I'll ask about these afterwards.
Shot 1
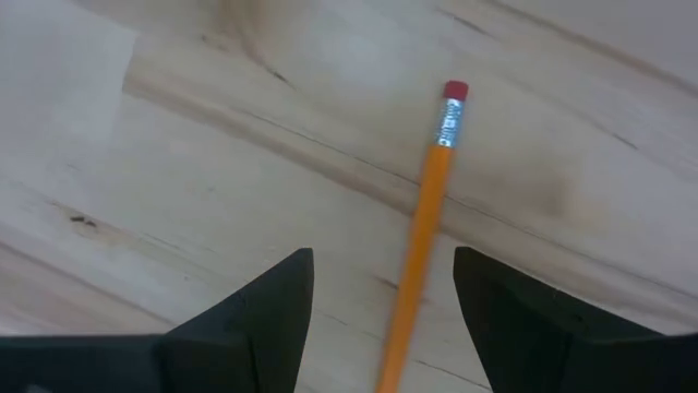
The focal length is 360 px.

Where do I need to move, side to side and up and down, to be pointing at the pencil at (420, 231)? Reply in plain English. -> Approximately 0.5 in to the right and 0.1 in up.
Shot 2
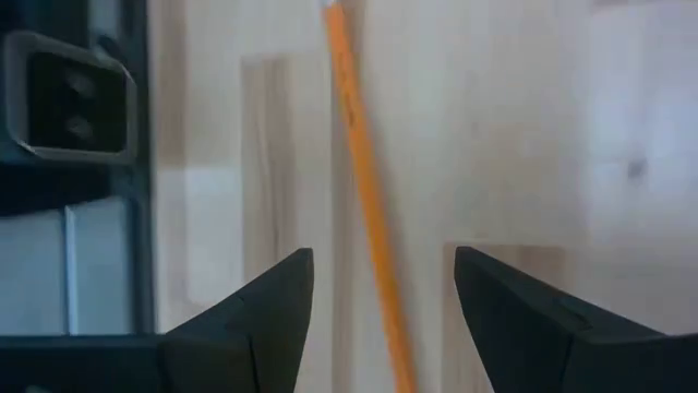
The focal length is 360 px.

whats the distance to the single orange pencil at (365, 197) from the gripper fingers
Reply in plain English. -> 1.2 in, roughly.
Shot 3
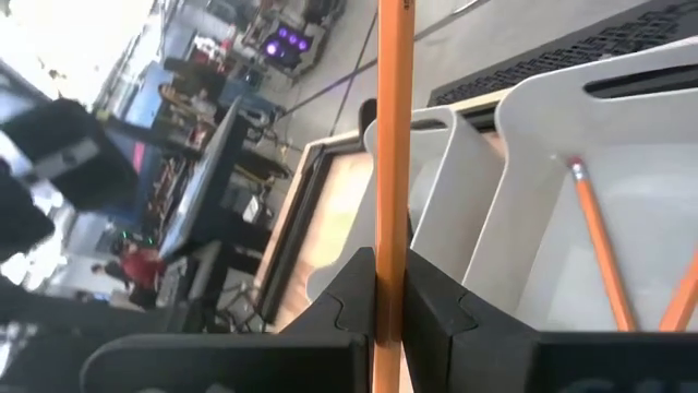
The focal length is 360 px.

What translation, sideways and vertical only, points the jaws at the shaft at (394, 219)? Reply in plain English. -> That's 0.0 in to the right and 0.8 in up.
